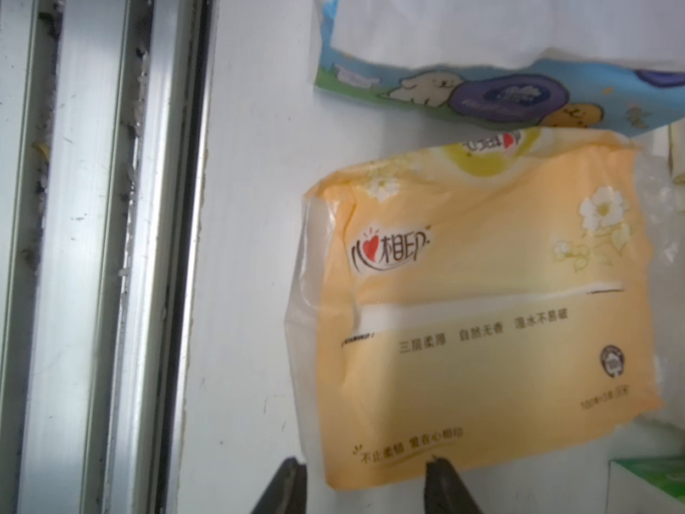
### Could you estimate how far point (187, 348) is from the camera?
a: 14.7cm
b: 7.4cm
a

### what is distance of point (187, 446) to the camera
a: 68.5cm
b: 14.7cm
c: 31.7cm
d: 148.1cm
b

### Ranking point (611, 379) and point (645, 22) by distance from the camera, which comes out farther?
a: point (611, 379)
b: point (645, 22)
a

